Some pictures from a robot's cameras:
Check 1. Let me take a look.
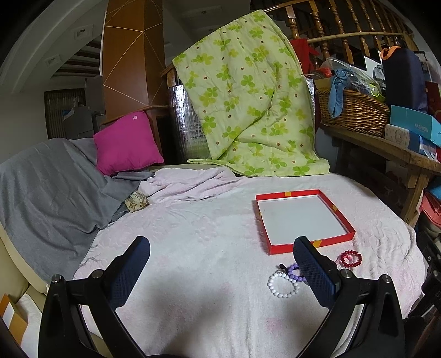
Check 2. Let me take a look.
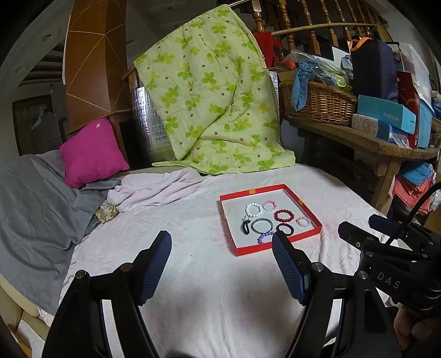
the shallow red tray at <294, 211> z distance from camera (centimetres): 52.7
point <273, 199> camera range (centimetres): 60.3
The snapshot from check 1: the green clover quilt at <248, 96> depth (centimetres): 92.1
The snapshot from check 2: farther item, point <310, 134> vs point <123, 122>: point <310, 134>
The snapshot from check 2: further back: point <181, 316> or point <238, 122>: point <238, 122>
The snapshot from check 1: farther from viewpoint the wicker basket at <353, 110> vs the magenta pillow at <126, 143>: magenta pillow
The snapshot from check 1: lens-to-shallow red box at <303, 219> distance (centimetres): 47.7
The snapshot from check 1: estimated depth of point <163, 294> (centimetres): 30.8
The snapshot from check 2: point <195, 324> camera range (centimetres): 25.9
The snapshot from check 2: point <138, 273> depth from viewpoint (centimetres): 7.1
